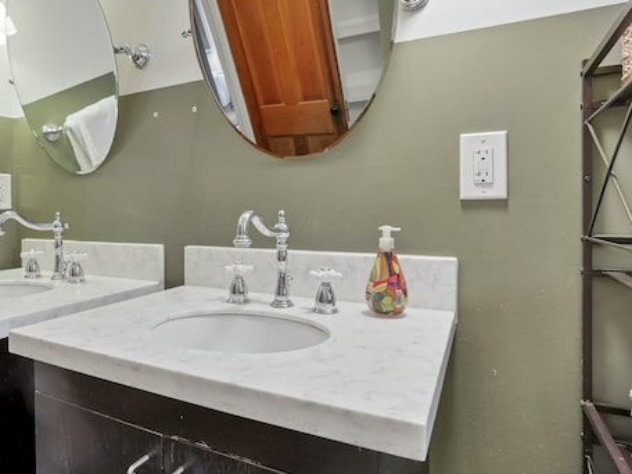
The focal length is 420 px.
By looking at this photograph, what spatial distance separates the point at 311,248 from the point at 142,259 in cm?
53

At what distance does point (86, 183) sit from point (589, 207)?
1.33 metres

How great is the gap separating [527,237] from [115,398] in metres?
0.77

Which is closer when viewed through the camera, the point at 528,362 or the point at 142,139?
the point at 528,362

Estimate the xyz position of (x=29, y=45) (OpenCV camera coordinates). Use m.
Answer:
(-0.96, -0.65, 1.28)

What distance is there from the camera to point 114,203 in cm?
124

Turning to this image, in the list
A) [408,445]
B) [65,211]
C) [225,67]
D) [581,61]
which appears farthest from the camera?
[65,211]

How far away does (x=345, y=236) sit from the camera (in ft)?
3.20

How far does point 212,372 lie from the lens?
534mm

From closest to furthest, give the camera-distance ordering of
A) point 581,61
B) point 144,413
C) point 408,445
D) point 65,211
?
point 408,445 < point 144,413 < point 581,61 < point 65,211

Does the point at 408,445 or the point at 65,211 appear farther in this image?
the point at 65,211

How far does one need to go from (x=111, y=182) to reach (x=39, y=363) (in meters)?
0.71

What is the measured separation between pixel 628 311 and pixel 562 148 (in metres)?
0.30

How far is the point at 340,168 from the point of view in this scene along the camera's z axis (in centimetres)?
97

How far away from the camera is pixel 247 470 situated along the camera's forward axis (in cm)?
52

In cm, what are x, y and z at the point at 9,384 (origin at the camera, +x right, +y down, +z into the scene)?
(-60, 29, 77)

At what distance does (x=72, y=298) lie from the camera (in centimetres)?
92

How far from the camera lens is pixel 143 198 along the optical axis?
1.20 meters

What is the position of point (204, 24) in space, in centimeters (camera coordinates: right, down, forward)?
(-29, -56, 104)

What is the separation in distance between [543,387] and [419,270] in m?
0.30

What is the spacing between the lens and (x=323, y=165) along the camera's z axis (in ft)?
3.24

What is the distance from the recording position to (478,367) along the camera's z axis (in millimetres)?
884

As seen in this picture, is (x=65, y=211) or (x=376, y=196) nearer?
(x=376, y=196)
